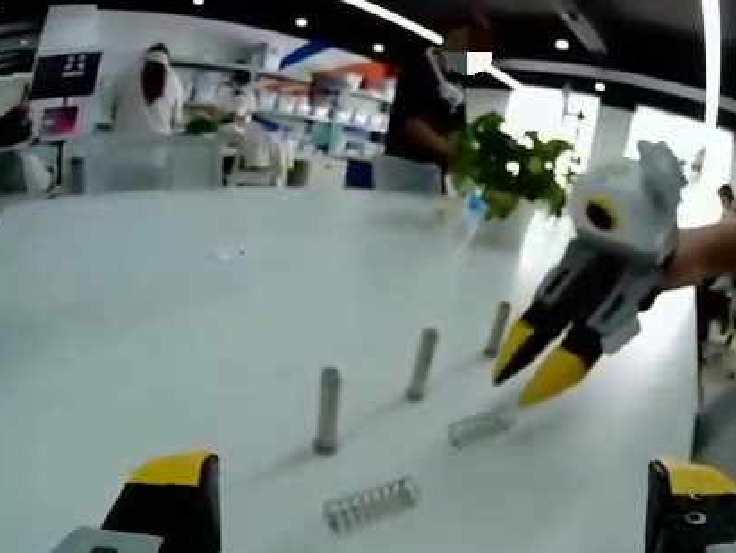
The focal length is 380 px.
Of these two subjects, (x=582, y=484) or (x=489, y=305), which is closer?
(x=582, y=484)

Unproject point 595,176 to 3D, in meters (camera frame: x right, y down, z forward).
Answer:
(0.146, -0.068, 0.210)

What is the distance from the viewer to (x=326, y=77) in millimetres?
3836

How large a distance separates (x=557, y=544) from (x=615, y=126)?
532.9 centimetres

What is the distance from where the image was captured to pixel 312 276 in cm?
50.3

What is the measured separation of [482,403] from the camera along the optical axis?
28.2cm

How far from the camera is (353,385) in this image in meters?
0.290

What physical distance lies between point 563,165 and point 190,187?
3.464 ft

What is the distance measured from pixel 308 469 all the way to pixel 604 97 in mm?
5531

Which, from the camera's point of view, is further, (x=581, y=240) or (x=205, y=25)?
(x=205, y=25)

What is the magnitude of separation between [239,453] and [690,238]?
35.7cm

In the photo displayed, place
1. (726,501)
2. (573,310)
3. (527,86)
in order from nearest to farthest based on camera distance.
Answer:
(726,501)
(573,310)
(527,86)

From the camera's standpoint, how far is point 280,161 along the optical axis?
9.062 feet

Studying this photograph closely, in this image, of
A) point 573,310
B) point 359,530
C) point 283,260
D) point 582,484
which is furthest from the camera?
point 283,260

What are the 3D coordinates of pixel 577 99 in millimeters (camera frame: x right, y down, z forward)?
(2783, -2529, 4263)

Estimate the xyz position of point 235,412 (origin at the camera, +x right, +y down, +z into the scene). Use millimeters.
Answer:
(-94, 91, 238)

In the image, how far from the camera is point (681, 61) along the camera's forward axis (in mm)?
2707

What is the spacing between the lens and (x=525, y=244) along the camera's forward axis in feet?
3.148

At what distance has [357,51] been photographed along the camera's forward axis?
4.690 meters

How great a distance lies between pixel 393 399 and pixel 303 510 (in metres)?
0.124

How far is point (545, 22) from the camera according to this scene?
3299mm

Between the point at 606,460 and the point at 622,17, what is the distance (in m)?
4.297

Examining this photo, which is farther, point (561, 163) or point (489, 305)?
point (561, 163)
